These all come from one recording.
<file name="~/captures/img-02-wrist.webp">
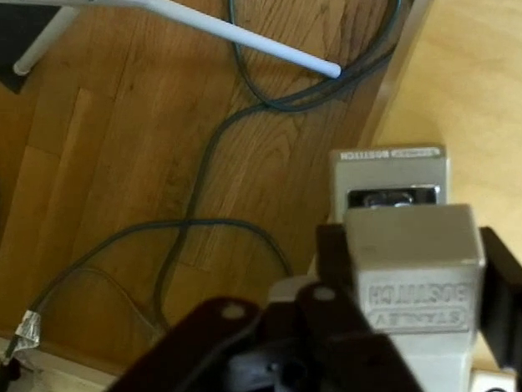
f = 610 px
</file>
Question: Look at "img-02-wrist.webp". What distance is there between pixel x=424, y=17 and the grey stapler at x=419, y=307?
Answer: approximately 0.089 m

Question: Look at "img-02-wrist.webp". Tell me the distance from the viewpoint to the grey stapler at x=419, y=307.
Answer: approximately 0.147 m

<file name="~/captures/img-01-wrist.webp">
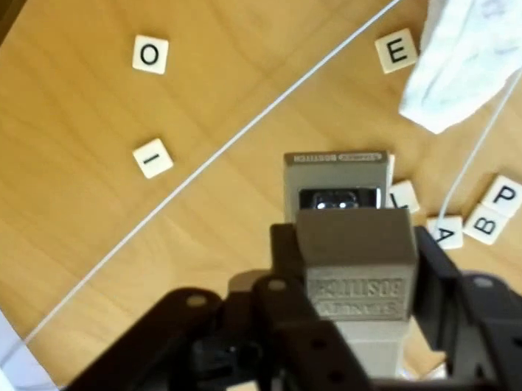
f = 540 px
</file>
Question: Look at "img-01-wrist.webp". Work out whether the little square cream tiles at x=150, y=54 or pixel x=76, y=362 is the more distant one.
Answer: pixel x=76, y=362

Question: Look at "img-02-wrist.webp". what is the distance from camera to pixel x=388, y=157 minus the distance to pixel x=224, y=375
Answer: approximately 0.068 m

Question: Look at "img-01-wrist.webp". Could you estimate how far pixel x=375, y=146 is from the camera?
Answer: approximately 0.309 m

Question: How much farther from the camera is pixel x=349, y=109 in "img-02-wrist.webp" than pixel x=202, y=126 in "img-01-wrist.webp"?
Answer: 0.605 m

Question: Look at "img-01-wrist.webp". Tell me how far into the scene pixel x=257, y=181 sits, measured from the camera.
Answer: approximately 0.325 m

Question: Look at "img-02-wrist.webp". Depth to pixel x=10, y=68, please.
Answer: approximately 0.971 m

